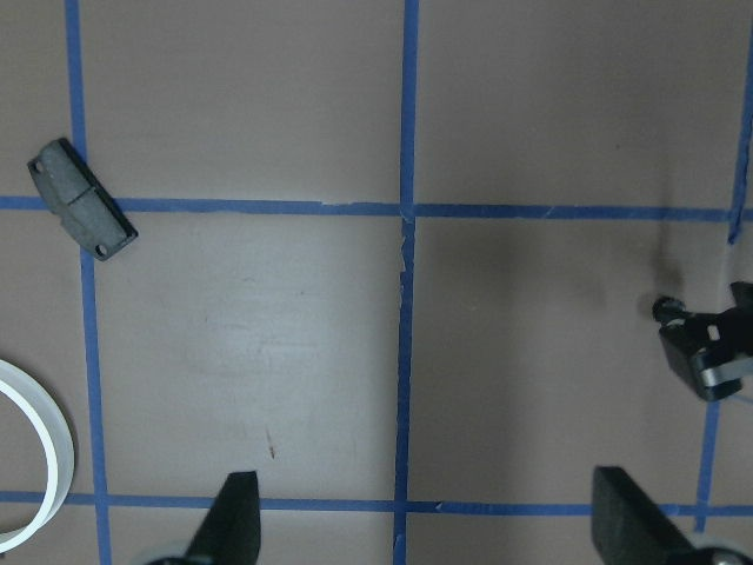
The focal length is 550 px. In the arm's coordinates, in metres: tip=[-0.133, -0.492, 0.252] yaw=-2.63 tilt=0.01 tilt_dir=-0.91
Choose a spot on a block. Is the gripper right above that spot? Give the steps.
Block: pixel (79, 201)
Going straight down, the gripper lands at: (398, 323)
Offset right in the image ≈ -0.229 m
Offset up in the image ≈ 0.097 m
Image right, in the arm's axes = (cos(yaw), sin(yaw)) = (cos(-2.63), sin(-2.63)) = (-0.872, -0.490)
Image up, in the arm's axes = (-sin(yaw), cos(yaw)) = (0.490, -0.872)
Move = offset right · image right + offset up · image up = -0.229 · (-0.872, -0.490) + 0.097 · (0.490, -0.872) = (0.247, 0.028) m
Target = tip + move = (-0.133, -0.492) + (0.247, 0.028) = (0.114, -0.464) m
Length of the move = √(0.247² + 0.028²) = 0.249 m
Lined up (within 0.02 m)? 0.249 ≥ 0.02, so no
